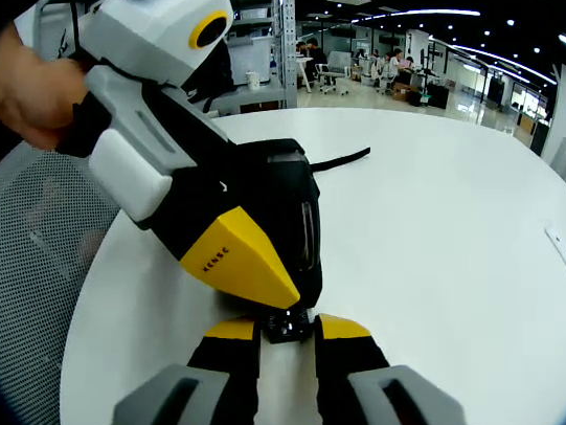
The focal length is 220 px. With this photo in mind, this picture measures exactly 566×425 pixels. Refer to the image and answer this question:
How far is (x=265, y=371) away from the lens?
0.103 m

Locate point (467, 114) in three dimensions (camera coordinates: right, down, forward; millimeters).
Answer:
(3850, -2073, 3103)

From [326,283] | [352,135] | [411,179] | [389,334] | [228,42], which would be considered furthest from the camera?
[228,42]

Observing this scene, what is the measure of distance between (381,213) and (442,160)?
0.627ft

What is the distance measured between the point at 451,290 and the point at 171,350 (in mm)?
204

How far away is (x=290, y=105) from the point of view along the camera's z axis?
88.5 centimetres

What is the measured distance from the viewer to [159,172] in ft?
0.204

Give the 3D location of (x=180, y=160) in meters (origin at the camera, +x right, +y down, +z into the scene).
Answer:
(-0.038, -0.019, 0.075)

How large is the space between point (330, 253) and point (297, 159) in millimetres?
85

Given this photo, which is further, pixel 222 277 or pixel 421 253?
pixel 421 253

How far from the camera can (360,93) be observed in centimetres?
379.5

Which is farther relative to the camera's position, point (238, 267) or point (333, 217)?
point (333, 217)

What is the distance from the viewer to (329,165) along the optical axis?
0.255m

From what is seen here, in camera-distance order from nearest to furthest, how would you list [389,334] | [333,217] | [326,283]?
1. [389,334]
2. [326,283]
3. [333,217]

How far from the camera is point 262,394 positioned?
0.300 ft

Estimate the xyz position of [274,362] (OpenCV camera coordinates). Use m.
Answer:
(-0.006, 0.086, 0.106)

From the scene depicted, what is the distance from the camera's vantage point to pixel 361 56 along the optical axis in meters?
4.381

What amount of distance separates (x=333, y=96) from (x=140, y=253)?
4.146 metres

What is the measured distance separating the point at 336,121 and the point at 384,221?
26.9 cm

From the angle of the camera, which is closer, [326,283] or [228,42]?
[326,283]

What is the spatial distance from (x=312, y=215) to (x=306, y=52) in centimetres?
484.9

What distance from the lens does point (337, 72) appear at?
3573mm

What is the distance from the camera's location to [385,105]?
10.576 ft
